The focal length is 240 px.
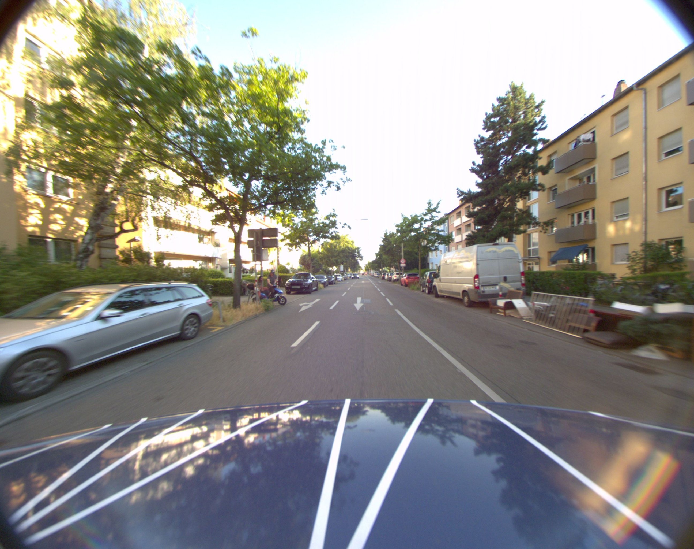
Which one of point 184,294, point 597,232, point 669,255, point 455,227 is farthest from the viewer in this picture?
point 455,227

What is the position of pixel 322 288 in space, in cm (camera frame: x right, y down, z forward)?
(-270, 119, 2544)

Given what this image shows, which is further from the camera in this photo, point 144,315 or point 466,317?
point 466,317

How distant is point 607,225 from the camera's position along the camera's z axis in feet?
52.7

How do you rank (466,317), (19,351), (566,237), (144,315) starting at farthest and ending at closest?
(566,237), (466,317), (144,315), (19,351)

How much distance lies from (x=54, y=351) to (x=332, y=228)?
22.5m

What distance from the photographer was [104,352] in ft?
13.9

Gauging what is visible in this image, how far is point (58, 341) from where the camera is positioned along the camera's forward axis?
3663 millimetres

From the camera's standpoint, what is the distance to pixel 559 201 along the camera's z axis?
18.9 metres

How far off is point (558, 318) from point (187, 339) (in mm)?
9743

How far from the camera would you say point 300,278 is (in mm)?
21377

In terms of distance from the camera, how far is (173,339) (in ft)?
18.8

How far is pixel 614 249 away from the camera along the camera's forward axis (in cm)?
1588

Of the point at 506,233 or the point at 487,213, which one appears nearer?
the point at 506,233

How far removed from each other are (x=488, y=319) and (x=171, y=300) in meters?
9.98

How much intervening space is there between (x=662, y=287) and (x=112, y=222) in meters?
23.5

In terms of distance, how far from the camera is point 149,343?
5.09 m

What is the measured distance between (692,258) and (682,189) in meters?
3.51

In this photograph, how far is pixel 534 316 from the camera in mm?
7408

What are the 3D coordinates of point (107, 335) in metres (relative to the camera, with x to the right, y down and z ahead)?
(-4.25, 1.03, 4.29)

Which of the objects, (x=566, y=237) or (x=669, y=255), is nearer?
(x=669, y=255)

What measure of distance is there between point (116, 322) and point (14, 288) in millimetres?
4828

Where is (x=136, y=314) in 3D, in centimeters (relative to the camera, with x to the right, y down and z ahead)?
(-437, 76, 502)
